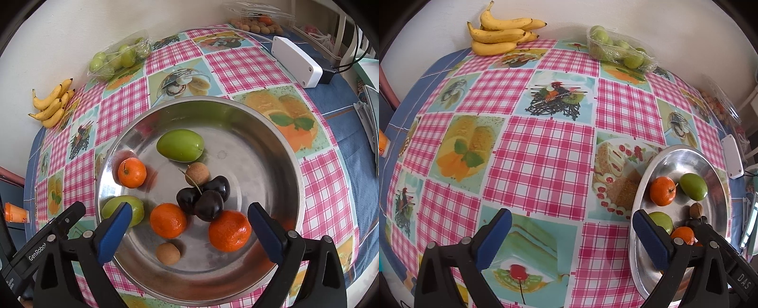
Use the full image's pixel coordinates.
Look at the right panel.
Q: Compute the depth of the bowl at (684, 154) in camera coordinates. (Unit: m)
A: 0.169
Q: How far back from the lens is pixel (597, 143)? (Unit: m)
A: 0.187
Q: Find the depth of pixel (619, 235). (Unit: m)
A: 0.150
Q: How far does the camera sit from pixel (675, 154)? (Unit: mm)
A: 166
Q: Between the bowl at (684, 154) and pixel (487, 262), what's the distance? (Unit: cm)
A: 25.5
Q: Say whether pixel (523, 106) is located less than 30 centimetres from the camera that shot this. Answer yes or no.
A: Yes.
